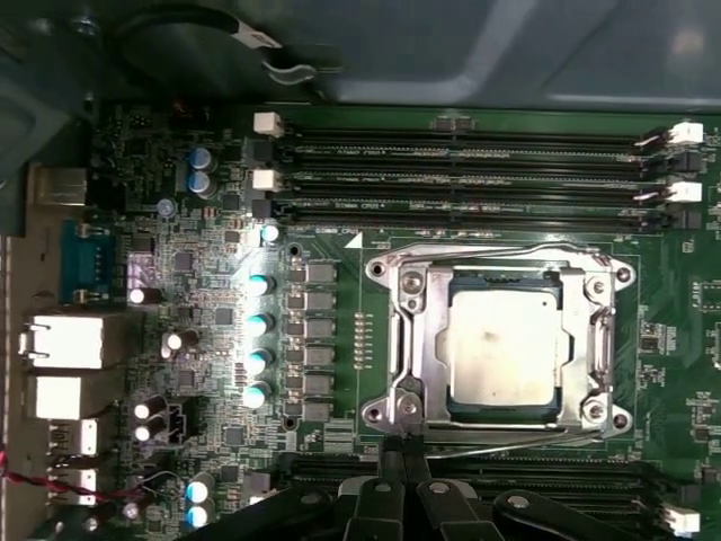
I'm trying to tell which is farther from the camera, the spot at [595, 26] or the spot at [704, 336].
spot at [704, 336]
i need the depth for the spot at [523, 36]
[m]
0.125
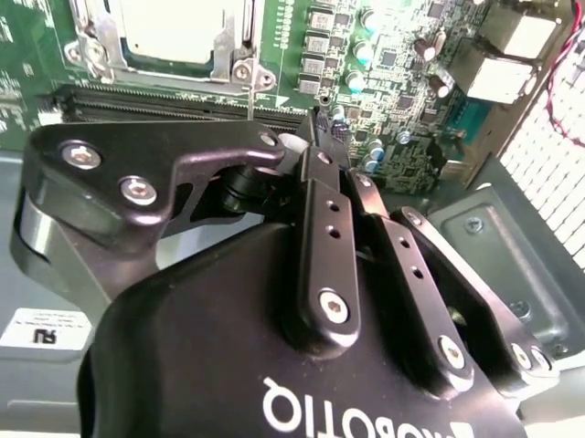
I'm trying to tell which is farther from the camera, the spot at [550, 271] or the spot at [181, 213].
spot at [550, 271]
i need the depth for the spot at [51, 421]
[m]
0.119
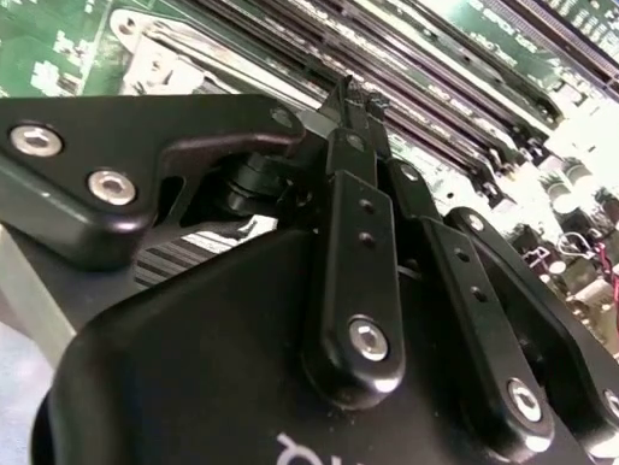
I'm trying to tell which is farther from the camera, the spot at [176, 5] or the spot at [434, 337].
spot at [176, 5]
i need the depth for the spot at [523, 389]
[m]
0.078
